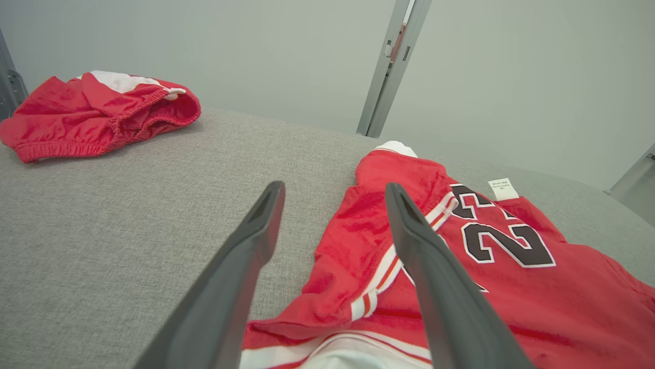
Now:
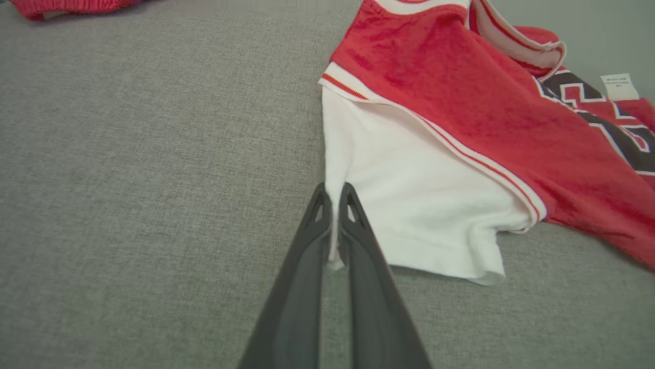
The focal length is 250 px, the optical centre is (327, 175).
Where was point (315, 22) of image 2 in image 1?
[265, 157]
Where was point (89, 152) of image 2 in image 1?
[63, 283]
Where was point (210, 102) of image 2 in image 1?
[170, 233]
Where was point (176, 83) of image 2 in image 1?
[145, 218]
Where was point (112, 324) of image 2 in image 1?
out of view
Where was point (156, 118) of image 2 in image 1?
[124, 249]
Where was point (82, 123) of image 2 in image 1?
[60, 257]
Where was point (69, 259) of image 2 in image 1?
out of view
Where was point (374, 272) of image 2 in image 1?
on the gripper
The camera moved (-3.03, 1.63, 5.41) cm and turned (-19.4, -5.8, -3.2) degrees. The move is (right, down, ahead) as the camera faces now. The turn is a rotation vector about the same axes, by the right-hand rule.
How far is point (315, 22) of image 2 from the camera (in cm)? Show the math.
Same point in image 1: (265, 157)
Lens distortion: small
Without the rotation = (265, 157) rotated by (19.4, 5.8, 3.2) degrees = (291, 64)
Parallax in y = 64 - 22 = 42 px
Pixels from centre = 64 - 175 = -111 px
Depth = (focal length * move down - pixels from centre * move ahead) / parallax = (250 * 1.63 - (-111) * 5.41) / 42 = (407.5 - (-600.51)) / 42 = 1008.01 / 42 = 24.0 cm
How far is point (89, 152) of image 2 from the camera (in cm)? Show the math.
Same point in image 1: (63, 283)
Lens distortion: too large to triangulate
Depth: about 12.8 cm
